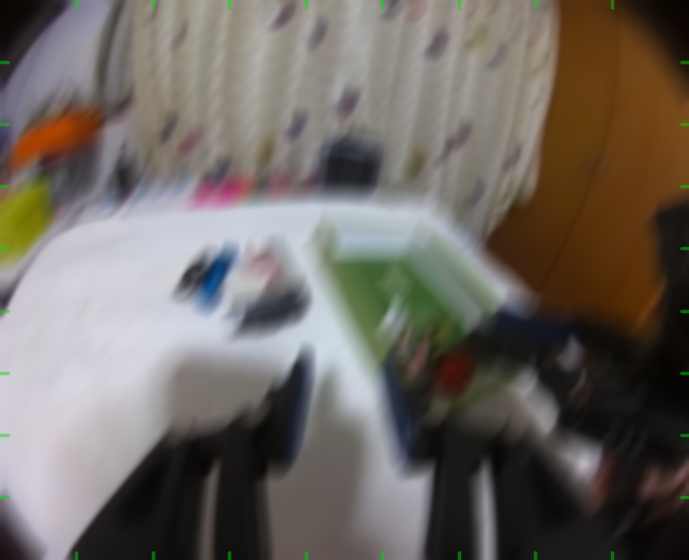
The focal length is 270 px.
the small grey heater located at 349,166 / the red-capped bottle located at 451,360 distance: 14.5 inches
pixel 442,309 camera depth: 10.7 inches
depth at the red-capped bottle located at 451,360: 7.3 inches
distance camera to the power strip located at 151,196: 14.2 inches
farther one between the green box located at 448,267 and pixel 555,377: the green box located at 448,267
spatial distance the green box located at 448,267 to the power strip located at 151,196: 19.5 inches
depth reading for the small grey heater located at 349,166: 16.8 inches
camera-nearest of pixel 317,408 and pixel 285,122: pixel 317,408
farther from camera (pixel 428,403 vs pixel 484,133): pixel 484,133
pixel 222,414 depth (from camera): 5.9 inches
